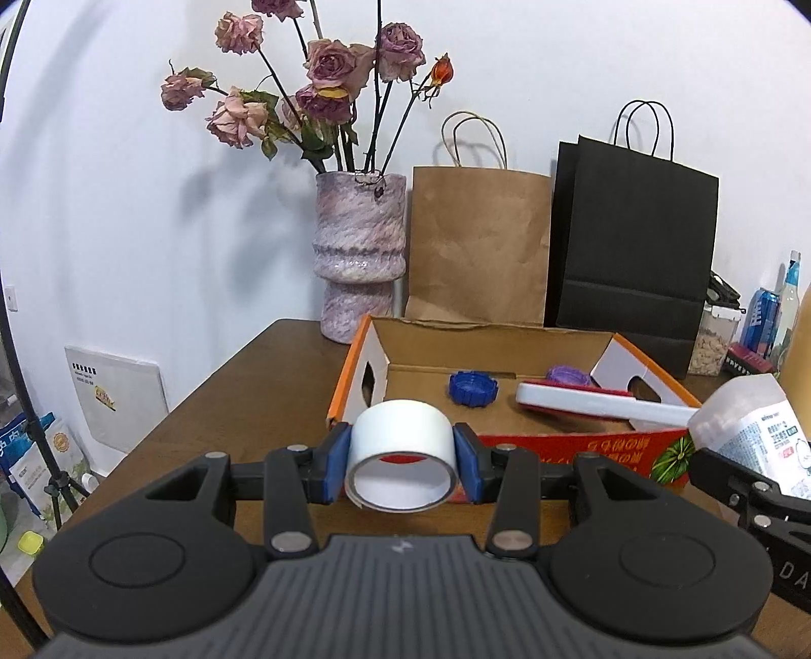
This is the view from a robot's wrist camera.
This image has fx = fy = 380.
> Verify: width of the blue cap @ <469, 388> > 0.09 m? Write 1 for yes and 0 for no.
0
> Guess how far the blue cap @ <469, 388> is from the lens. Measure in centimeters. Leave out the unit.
39.9
